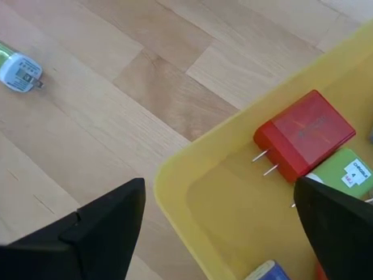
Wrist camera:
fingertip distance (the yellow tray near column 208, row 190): 0.097 m
